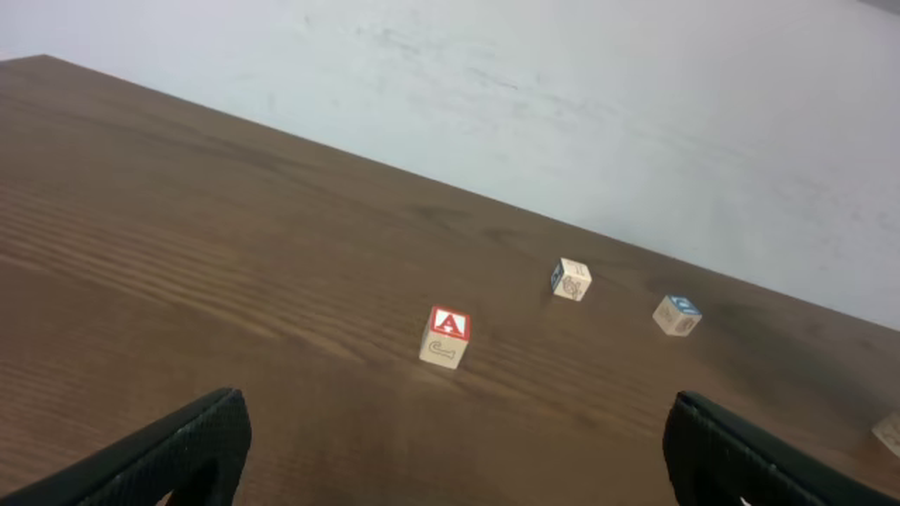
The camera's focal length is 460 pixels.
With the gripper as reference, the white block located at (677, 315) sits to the right.
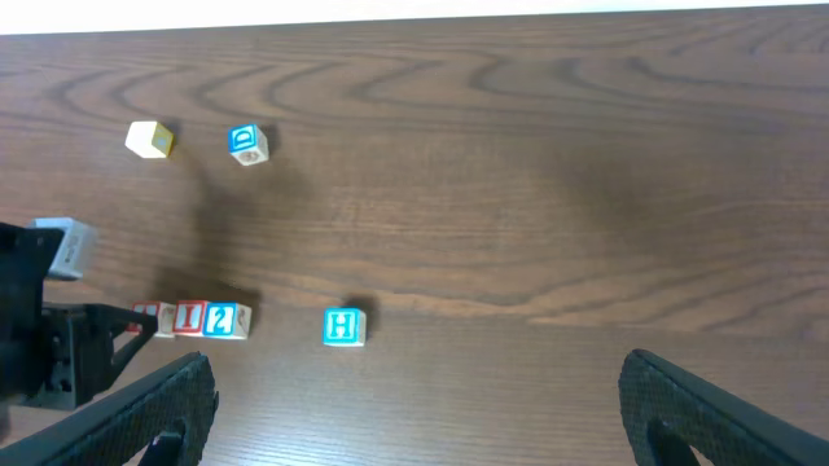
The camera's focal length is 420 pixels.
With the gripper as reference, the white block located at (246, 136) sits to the left.
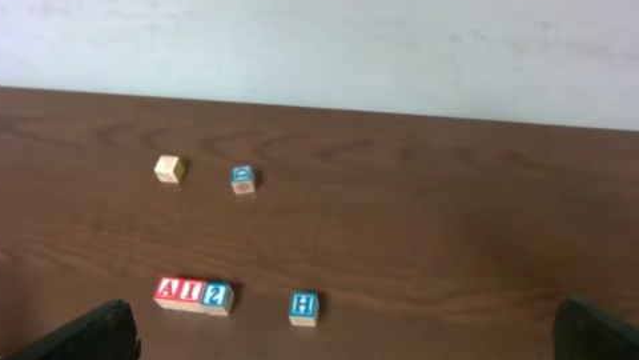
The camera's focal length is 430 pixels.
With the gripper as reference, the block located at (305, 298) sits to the left.
